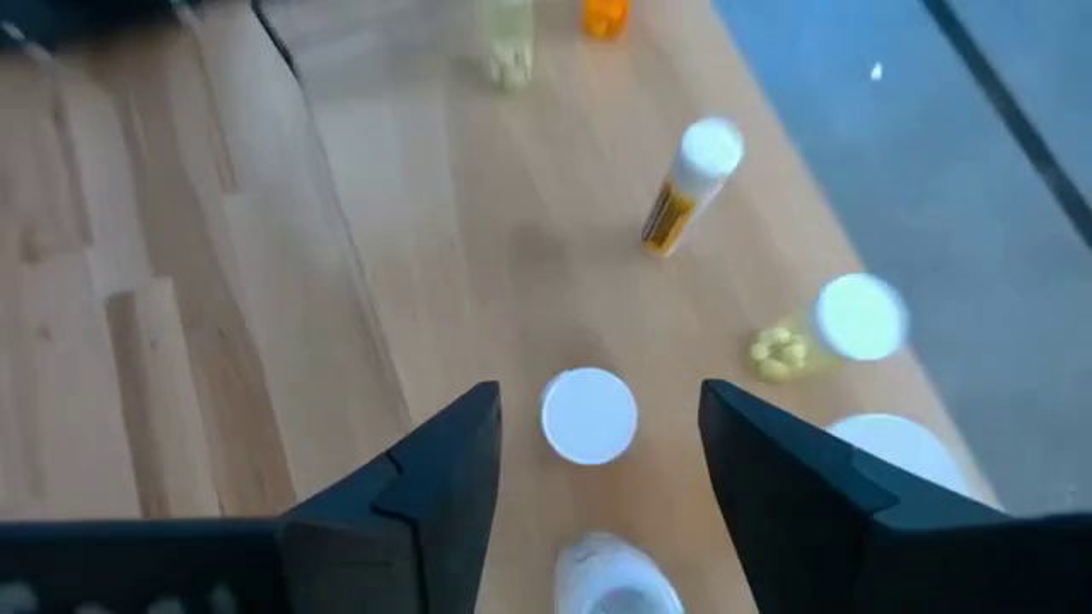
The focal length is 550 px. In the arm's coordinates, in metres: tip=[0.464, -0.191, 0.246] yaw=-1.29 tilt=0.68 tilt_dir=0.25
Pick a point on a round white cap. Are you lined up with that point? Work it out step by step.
Round white cap: pixel (587, 415)
Where the gripper would land if it went straight down: (589, 428)
Error right in the picture ≈ 0.000 m
Error up in the picture ≈ 0.003 m
Picture right, in the arm's axes = (cos(yaw), sin(yaw)) = (cos(-1.29), sin(-1.29)) = (0.277, -0.961)
Picture up, in the arm's axes = (-sin(yaw), cos(yaw)) = (0.961, 0.277)
Move = error right · picture right + error up · picture up = 0.000 · (0.277, -0.961) + 0.003 · (0.961, 0.277) = (0.003, 0.001) m
New position = tip + move = (0.464, -0.191) + (0.003, 0.001) = (0.467, -0.190) m
Length of the move = √(0.003² + 0.001²) = 0.003 m
Lined up (within 0.02 m)? 0.003 < 0.02, so yes
